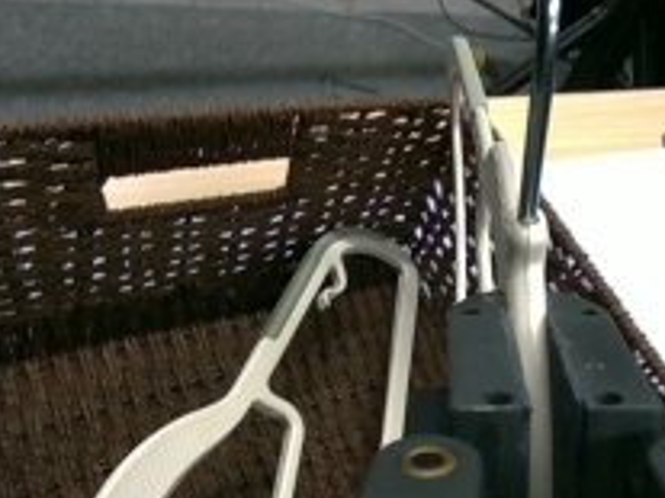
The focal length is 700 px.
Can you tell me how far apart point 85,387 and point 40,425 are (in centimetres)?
2.3

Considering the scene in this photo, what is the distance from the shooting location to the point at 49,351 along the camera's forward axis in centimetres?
33.2

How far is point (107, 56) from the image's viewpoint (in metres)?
1.472

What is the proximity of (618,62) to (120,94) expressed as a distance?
1.085 metres

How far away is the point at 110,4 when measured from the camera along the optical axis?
1575 millimetres

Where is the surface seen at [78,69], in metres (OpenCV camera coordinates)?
(-0.457, -0.330, 1.430)

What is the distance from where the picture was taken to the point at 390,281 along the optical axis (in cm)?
39.9

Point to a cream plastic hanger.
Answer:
(525,261)

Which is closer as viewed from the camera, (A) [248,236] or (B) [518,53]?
(A) [248,236]

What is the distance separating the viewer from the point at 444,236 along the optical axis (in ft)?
1.202

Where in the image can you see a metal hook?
[541, 62]

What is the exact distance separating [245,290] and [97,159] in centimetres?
11.1

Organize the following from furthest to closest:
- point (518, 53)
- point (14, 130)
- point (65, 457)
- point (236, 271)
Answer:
1. point (518, 53)
2. point (236, 271)
3. point (65, 457)
4. point (14, 130)

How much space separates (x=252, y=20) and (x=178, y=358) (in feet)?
4.719

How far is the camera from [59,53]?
144.3 centimetres

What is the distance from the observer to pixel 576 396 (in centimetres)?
7.4

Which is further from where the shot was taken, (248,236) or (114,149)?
(248,236)

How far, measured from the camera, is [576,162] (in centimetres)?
53.0

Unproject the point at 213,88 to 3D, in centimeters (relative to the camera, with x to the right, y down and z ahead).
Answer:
(-22.6, -31.8, 148.9)
